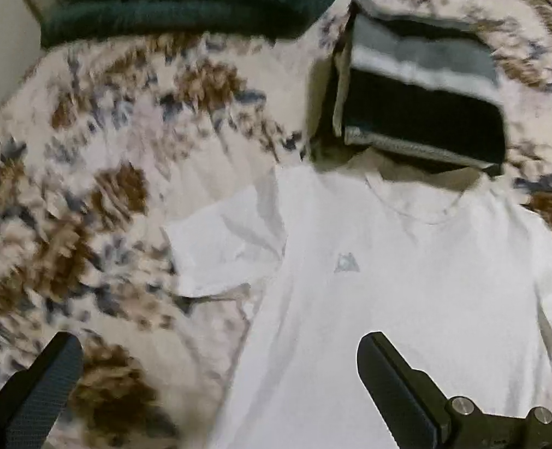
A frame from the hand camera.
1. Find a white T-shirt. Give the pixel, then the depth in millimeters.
(380,303), 385mm
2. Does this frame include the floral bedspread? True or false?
True.
